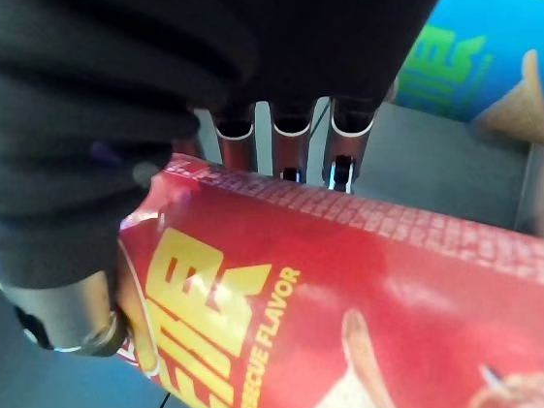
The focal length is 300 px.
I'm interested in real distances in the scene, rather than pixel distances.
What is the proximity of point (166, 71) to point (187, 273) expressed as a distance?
2.15 inches

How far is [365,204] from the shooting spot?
96 mm

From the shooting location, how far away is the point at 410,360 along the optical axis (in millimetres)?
66

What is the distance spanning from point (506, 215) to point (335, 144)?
0.847ft

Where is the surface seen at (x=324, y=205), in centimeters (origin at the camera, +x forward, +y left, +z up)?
(9.4, -1.6, -0.1)

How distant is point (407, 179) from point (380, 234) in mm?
264

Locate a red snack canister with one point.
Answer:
[357, 320]

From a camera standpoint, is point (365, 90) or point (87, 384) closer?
point (365, 90)

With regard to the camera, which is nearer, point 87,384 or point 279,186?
point 279,186

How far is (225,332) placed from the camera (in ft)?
0.26

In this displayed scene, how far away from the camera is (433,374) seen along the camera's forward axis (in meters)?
0.06

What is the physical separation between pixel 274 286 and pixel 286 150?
7.7 centimetres

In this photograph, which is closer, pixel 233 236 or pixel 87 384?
pixel 233 236

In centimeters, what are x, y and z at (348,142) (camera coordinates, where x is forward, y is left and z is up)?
(11.9, -2.9, 2.3)

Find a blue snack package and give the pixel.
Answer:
(473, 73)

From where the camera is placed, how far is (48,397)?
24.4 centimetres

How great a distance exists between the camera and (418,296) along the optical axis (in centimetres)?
7.0

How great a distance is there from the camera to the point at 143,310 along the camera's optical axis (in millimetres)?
90

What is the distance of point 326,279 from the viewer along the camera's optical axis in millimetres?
77
